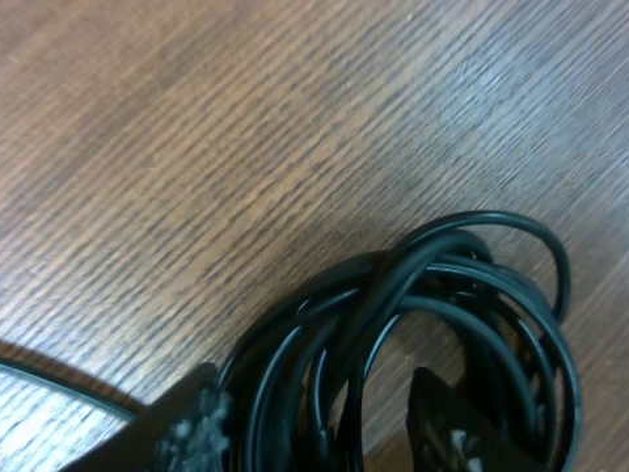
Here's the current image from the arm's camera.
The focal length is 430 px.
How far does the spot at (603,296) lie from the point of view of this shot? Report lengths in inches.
Close to 5.4 in.
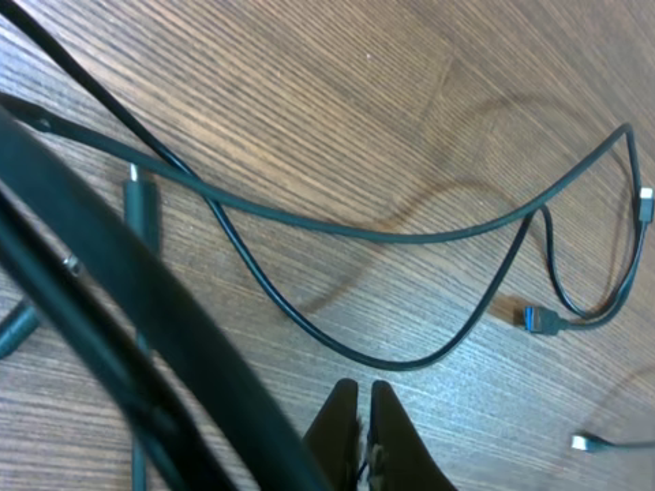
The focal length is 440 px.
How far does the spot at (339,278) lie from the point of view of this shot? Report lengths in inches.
Close to 7.1 in.
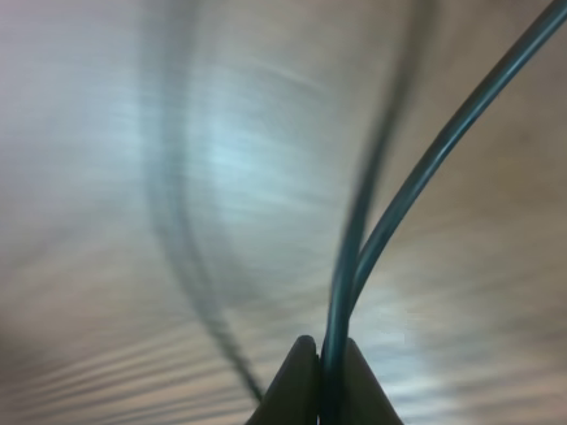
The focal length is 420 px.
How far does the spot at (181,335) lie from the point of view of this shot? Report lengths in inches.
Close to 7.1 in.
